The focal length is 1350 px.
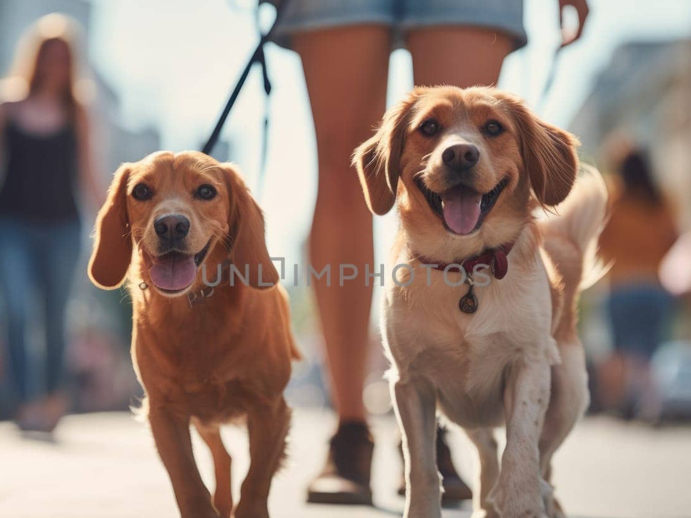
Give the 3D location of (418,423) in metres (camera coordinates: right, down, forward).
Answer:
(0.20, 0.45, 3.66)

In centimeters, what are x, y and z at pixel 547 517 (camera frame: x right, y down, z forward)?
(51, 65, 341)

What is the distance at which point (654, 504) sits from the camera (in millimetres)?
5535

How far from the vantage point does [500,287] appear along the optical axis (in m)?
3.61

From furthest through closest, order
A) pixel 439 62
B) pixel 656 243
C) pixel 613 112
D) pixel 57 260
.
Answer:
pixel 613 112
pixel 656 243
pixel 57 260
pixel 439 62

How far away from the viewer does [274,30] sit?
483cm

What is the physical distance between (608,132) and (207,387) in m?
69.8

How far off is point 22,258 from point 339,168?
12.2 feet

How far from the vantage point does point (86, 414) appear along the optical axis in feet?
64.0

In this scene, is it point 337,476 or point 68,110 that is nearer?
point 337,476

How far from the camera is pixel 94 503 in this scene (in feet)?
15.7

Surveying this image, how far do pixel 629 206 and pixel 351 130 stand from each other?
20.6ft

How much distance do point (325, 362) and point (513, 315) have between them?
1553mm

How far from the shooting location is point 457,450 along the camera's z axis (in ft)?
36.4

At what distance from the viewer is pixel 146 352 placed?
3753mm

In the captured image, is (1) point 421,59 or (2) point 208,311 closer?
(2) point 208,311

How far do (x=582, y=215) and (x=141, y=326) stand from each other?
1.55m

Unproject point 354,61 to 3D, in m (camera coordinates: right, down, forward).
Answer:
(0.03, -0.70, 4.80)

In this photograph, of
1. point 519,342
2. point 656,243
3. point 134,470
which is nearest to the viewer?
point 519,342

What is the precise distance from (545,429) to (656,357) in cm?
788

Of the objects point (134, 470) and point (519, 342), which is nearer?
point (519, 342)

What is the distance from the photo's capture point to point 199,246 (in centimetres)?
366

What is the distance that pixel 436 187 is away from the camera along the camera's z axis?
11.6 ft
